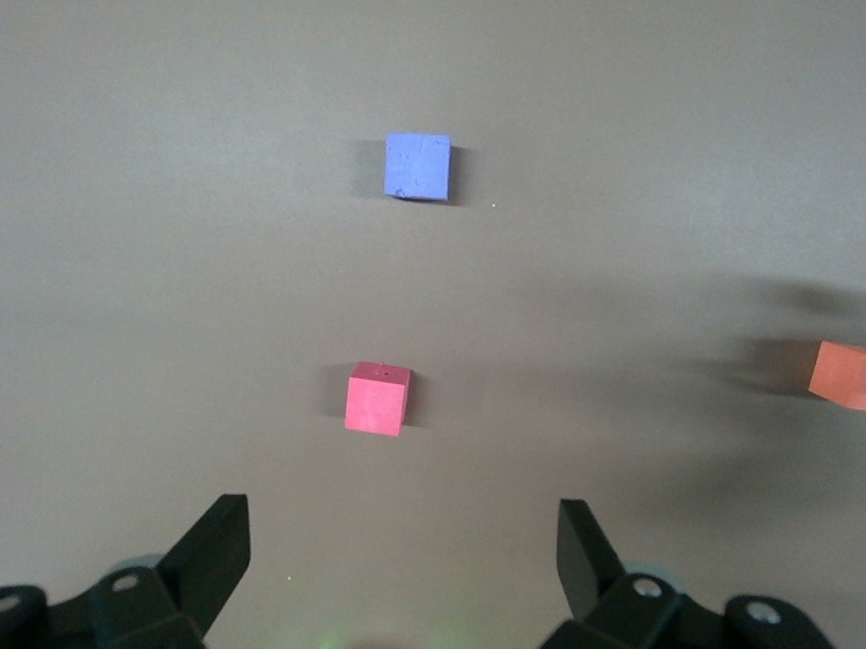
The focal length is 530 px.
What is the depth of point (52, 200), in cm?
58.2
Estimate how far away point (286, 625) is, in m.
0.69
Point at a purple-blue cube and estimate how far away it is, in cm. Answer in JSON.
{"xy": [417, 165], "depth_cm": 50.6}
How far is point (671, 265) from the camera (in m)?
0.57
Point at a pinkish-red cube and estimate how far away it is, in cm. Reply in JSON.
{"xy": [376, 399], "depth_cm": 55.6}
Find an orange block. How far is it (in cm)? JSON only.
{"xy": [839, 373], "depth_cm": 55.0}
